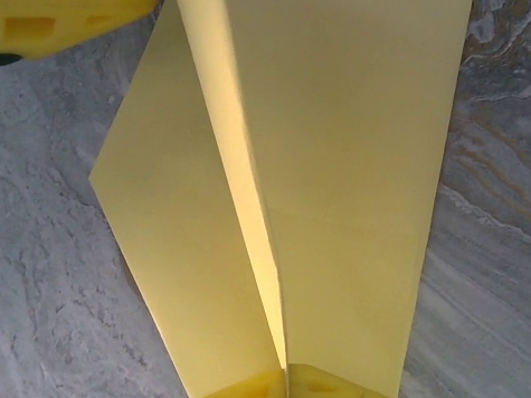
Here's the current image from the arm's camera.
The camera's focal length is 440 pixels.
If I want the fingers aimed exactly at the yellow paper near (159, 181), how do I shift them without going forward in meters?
left: 0.038, then up: 0.027
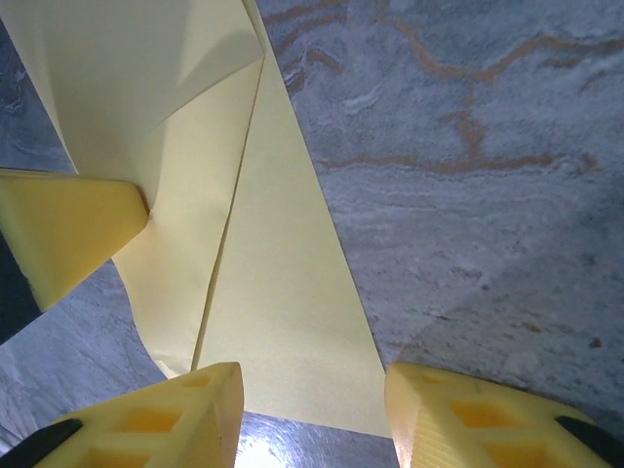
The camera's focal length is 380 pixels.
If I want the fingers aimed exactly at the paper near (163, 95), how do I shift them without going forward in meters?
left: 0.041, then up: 0.062
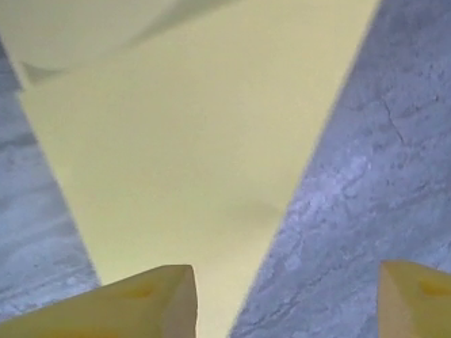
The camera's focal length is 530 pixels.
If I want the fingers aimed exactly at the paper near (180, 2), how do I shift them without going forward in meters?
left: 0.027, then up: 0.032
